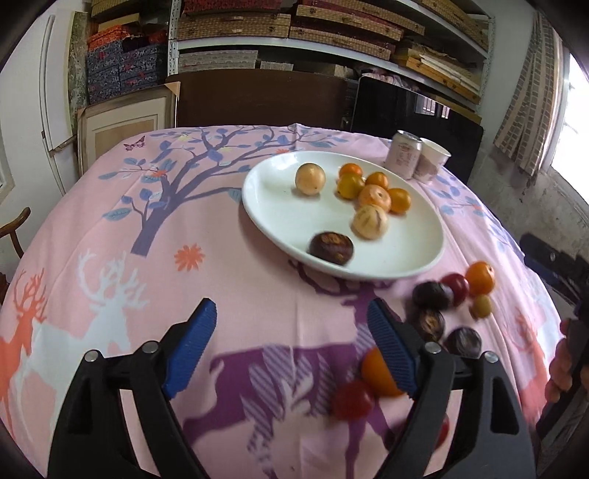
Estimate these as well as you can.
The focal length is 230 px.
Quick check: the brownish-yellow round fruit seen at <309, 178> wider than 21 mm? yes
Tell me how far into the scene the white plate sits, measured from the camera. From where the picture was taken, the white plate is about 252 mm away.
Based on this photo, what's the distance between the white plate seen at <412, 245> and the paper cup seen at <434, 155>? A straight line from the white plate seen at <412, 245> to the paper cup seen at <434, 155> would be 251 mm long.
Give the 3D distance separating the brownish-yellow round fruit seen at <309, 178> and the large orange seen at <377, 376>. The straight-line distance between the brownish-yellow round fruit seen at <309, 178> and the large orange seen at <377, 376> is 234 mm.
